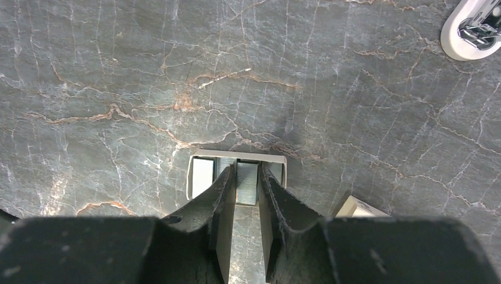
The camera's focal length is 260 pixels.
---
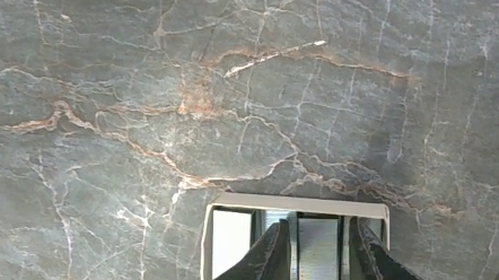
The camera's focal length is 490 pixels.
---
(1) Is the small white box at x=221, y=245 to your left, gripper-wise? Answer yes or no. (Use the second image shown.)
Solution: Yes
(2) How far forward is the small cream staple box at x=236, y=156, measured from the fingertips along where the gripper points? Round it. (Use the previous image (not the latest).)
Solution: Around 1 cm
